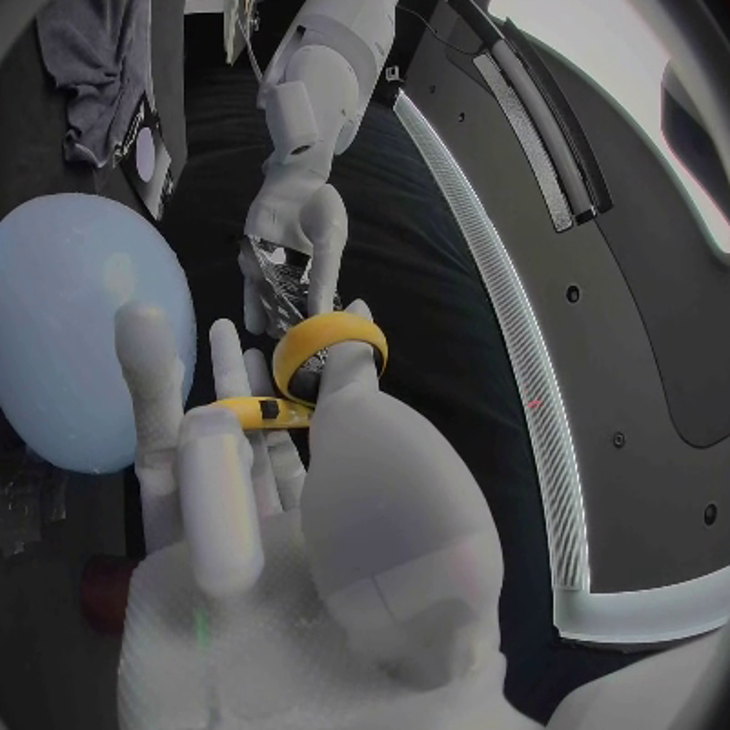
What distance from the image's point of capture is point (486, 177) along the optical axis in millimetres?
1447

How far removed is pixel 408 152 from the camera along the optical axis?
1.862 meters

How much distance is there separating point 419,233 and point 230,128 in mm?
1229

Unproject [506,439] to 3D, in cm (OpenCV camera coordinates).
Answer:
(76.5, 30.0, 118.0)

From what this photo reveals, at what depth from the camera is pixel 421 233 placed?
141.2cm

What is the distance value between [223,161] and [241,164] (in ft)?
0.314

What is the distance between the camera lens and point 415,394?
982 mm

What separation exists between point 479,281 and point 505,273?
0.600 feet

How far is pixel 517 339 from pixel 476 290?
36.0cm

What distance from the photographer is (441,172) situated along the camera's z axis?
1.788 meters

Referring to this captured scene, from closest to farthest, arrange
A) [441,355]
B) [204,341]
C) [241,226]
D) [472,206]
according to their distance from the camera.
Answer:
[204,341], [241,226], [441,355], [472,206]

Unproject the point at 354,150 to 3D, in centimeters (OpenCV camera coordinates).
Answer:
(-3.9, -116.4, 144.5)

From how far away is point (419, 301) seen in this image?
3.870 feet

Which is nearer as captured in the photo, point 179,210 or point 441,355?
point 179,210

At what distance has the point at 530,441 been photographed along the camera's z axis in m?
1.272

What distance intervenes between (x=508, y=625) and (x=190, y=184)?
7.199 feet

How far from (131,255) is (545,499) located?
1.744 m

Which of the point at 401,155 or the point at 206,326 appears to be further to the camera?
the point at 401,155

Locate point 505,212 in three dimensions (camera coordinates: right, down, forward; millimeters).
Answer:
(921, -797, 1373)

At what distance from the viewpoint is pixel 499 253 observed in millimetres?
1451

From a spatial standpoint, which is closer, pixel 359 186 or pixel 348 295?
pixel 348 295

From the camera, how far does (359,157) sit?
1.442 metres

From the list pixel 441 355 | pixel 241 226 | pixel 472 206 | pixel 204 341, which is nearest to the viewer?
pixel 204 341
